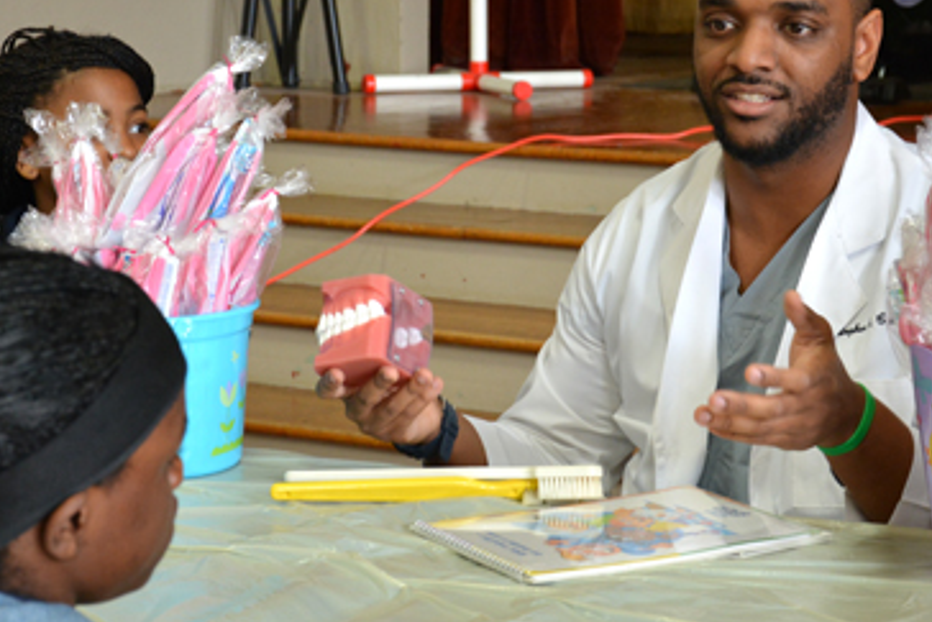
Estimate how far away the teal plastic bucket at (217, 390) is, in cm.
163.2
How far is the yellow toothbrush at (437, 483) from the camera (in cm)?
156.0
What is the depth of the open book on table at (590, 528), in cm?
141.8
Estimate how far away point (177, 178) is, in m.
1.578
